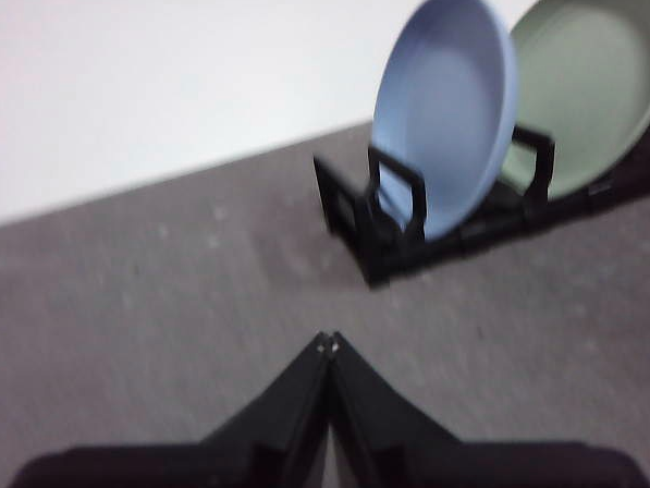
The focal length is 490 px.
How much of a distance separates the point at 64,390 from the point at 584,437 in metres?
0.317

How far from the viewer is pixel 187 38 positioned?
2.166 feet

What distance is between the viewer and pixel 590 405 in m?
0.251

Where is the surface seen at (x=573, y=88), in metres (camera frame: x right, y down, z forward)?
(0.211, -0.132, 0.423)

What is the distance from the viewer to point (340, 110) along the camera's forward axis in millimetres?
772

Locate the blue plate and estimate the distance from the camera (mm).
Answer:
[451, 107], 400 mm

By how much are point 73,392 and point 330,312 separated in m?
0.182

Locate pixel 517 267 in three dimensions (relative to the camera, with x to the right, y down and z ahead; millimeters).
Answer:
(143, 17, 366)

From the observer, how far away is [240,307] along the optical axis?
1.268 ft

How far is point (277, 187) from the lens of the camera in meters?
0.596

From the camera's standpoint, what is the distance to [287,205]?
21.44 inches

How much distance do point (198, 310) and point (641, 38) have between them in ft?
1.306

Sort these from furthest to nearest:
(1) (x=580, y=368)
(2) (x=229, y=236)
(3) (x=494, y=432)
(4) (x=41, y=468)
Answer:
(2) (x=229, y=236), (1) (x=580, y=368), (3) (x=494, y=432), (4) (x=41, y=468)

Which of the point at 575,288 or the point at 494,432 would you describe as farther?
the point at 575,288

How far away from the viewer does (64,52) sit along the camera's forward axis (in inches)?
24.33

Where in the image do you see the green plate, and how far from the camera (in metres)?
[592, 85], 0.406 metres

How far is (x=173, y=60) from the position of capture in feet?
2.180

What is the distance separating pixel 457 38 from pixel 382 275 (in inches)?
7.58

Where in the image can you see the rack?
[373, 222]

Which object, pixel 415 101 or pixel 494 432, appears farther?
pixel 415 101
